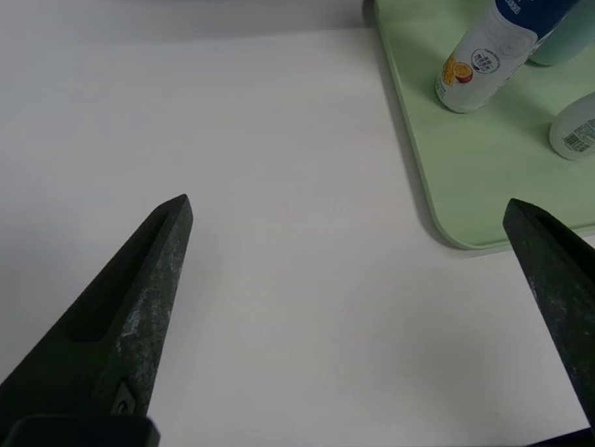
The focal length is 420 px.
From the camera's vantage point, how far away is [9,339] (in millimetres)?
278

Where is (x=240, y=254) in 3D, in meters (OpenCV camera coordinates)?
(-0.041, 0.022, 0.310)

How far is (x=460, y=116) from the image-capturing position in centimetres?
36.6

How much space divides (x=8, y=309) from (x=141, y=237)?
0.788ft

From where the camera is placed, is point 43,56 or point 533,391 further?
point 43,56

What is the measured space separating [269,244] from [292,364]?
87 mm

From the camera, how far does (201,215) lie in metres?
0.315

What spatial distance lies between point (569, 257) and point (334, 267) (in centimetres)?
22.3

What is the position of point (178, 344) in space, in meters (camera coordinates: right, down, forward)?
(-0.080, 0.081, 0.287)

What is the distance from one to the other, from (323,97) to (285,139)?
0.054 metres

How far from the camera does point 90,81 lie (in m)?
0.340

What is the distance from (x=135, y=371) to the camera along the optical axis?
83mm

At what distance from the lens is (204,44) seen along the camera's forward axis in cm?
36.3

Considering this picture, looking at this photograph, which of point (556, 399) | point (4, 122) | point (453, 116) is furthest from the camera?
point (453, 116)

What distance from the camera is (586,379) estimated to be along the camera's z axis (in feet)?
0.281

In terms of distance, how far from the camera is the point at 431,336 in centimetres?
30.5

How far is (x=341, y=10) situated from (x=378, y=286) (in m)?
0.258

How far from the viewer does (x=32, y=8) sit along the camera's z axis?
355mm

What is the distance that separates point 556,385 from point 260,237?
0.248m

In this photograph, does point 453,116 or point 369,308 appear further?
point 453,116

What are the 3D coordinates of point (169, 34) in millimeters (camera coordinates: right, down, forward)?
(-109, -160, 361)

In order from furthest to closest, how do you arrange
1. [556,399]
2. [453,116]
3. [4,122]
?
1. [453,116]
2. [4,122]
3. [556,399]

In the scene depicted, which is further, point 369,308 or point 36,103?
point 36,103
